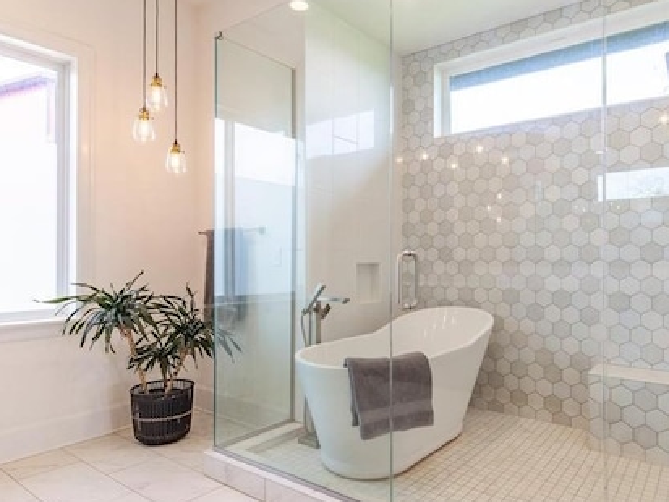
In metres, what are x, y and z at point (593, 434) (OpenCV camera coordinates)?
(1.49, 1.05, 2.40)

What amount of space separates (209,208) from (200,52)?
1.20 meters

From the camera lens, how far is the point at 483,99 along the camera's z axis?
309 centimetres

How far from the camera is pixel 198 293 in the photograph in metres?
3.49

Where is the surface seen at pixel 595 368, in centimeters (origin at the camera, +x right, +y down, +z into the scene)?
(156, 70, 250)

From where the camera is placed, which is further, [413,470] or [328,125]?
[328,125]

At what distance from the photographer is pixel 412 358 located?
7.40 ft

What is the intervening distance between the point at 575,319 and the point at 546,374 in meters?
0.40

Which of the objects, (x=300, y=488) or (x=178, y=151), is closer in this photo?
(x=300, y=488)

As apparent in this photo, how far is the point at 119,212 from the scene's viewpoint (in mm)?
3115

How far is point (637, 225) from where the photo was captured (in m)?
2.32

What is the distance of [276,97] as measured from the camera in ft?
9.51

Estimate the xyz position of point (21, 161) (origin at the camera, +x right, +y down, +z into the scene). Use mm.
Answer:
(-1819, -529, 2903)

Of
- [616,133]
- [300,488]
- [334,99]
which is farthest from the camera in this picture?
[334,99]

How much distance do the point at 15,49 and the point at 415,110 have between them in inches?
96.1

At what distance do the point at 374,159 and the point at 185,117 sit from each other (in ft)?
5.23

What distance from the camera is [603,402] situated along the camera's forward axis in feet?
7.45

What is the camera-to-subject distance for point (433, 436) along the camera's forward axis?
2.35 metres

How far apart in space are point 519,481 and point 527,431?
2.01ft

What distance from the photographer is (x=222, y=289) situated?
302 centimetres

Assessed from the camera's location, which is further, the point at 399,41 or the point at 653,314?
the point at 399,41

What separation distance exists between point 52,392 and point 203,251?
1.27 metres

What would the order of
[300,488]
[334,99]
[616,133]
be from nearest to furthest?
[300,488] → [616,133] → [334,99]
